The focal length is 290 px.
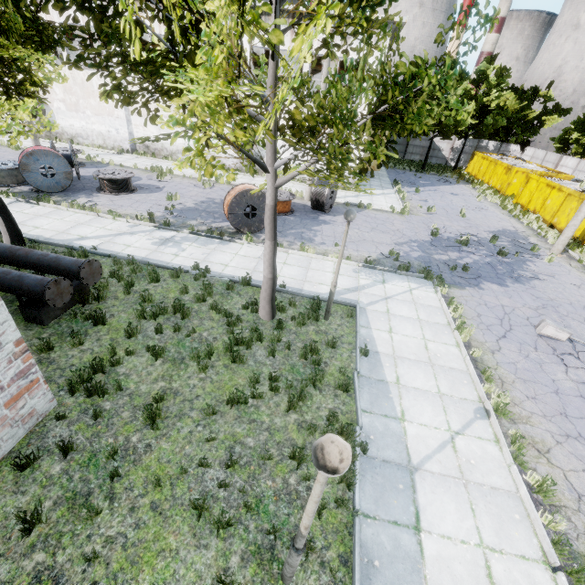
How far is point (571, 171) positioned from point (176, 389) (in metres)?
40.9

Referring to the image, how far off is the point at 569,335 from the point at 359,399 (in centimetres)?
776

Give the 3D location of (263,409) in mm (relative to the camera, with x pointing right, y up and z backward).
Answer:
(-616, -2492, -6254)

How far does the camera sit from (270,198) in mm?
6770

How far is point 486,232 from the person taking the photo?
1791 centimetres

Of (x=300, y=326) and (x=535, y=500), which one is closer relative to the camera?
(x=535, y=500)

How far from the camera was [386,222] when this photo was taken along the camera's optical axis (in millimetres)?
17469

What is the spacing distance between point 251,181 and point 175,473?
20252mm

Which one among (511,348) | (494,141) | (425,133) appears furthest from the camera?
(494,141)

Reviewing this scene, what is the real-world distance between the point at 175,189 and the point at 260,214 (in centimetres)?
787

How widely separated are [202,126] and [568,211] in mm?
24492

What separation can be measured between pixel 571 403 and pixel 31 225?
19131 mm

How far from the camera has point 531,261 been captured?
48.3 feet

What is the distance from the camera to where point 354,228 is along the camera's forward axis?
52.3 feet

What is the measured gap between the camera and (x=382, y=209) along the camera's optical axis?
19547mm

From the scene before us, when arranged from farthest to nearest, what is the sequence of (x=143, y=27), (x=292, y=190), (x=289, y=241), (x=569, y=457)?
(x=292, y=190), (x=289, y=241), (x=569, y=457), (x=143, y=27)

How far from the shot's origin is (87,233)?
11930mm

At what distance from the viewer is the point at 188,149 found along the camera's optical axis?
519cm

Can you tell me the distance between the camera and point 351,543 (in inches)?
178

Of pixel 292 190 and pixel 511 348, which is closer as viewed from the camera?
pixel 511 348

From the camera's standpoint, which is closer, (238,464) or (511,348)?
(238,464)

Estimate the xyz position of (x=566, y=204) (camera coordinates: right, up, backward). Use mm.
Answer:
(18368, 5918, -19625)

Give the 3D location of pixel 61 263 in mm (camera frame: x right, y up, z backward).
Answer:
(-6109, 762, -7742)
